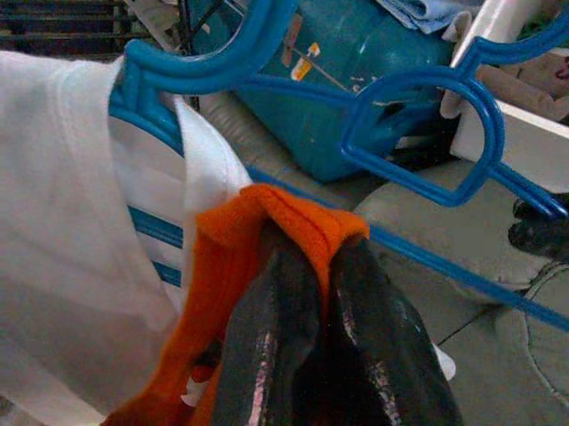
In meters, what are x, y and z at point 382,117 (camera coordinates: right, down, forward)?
(0.139, -0.138, 0.526)

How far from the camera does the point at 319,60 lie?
515 millimetres

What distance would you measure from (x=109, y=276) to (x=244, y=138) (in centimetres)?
57.8

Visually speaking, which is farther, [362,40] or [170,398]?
[362,40]

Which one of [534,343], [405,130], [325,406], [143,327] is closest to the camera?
[325,406]

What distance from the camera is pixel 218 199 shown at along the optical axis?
10.9 centimetres

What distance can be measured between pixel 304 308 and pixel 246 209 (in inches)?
1.36

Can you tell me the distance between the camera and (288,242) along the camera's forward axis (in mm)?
73

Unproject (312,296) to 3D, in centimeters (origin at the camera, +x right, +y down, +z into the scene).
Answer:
(0.4, 1.5, 6.3)

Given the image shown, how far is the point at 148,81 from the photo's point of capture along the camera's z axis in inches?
3.81

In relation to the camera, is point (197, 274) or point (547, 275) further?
point (547, 275)

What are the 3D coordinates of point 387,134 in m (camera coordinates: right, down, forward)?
(0.158, -0.123, 0.572)

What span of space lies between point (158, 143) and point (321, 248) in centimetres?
6.8

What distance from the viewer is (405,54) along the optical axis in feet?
1.584

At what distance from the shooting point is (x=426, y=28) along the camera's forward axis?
1.642 ft

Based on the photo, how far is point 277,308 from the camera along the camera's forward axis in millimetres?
59

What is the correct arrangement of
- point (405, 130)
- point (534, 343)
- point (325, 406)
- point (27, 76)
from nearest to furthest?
point (325, 406) → point (27, 76) → point (534, 343) → point (405, 130)

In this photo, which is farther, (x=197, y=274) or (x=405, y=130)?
(x=405, y=130)

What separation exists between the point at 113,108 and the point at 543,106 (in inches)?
21.57

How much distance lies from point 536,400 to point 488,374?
0.063m

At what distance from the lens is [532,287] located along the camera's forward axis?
43.2 centimetres

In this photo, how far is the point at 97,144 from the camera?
0.353 ft

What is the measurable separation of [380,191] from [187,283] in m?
0.466
